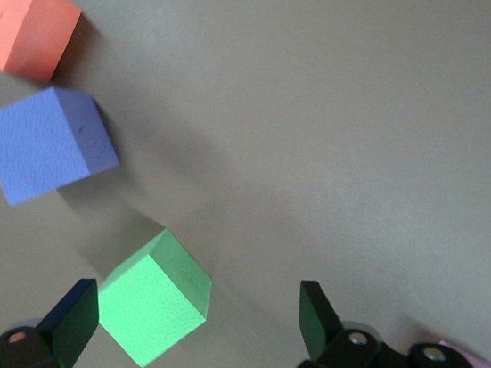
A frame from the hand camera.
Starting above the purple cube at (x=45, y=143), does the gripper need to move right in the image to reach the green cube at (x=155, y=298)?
Yes
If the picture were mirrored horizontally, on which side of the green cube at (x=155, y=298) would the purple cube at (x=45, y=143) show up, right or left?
Right
